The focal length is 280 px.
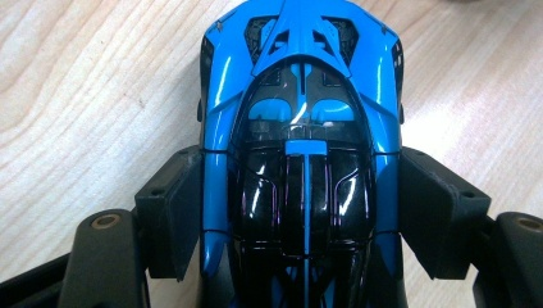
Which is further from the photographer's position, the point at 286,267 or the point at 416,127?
the point at 416,127

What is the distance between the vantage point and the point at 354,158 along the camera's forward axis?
0.249 feet

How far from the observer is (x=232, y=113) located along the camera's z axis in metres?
0.081

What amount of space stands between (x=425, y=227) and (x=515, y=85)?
4.63 inches

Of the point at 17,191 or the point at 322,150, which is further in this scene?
the point at 17,191

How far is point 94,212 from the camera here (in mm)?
114

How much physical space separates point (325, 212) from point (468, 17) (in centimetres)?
13.9

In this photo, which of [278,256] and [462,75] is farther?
[462,75]

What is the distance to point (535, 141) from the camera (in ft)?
0.439

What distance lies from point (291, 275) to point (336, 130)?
0.131ft

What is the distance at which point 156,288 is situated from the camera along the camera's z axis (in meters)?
0.110

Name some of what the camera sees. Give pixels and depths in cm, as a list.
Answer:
- blue toy car (301, 128): 7.6 cm

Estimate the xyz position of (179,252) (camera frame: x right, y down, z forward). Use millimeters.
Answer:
(-23, 25, 70)

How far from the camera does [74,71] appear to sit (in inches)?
4.80

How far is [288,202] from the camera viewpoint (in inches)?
2.81

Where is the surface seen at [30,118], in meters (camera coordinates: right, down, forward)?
(-0.103, -0.015, 0.118)

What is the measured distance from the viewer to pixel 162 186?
0.066m
